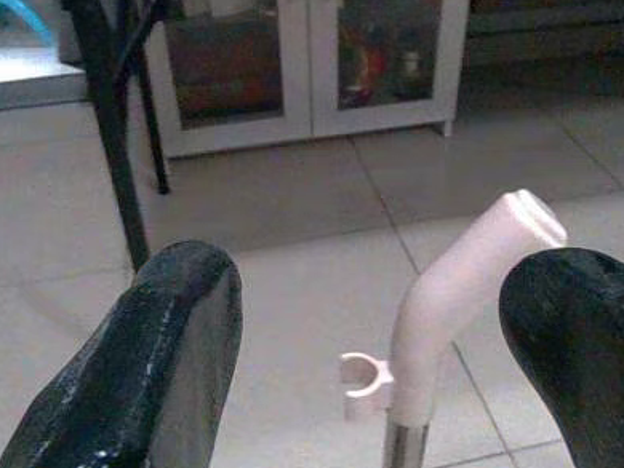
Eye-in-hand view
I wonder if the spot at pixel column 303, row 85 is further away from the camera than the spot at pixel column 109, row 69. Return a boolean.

True

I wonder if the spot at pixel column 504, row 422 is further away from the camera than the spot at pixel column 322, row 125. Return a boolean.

False

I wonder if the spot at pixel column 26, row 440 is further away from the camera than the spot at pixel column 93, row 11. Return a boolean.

False

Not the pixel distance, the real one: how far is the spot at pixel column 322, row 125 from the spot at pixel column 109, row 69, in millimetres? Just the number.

726

